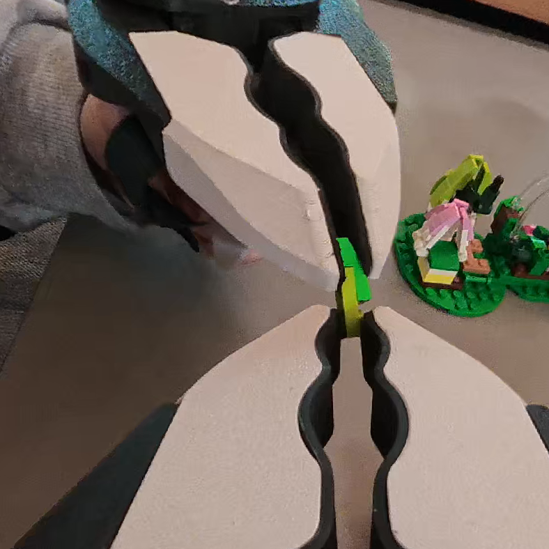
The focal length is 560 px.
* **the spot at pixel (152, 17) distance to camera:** 18 cm.
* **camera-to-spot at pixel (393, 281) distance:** 30 cm.
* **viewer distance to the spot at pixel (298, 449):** 8 cm.
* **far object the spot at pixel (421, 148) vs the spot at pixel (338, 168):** The spot at pixel (421, 148).
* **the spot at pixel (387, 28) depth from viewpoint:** 54 cm.
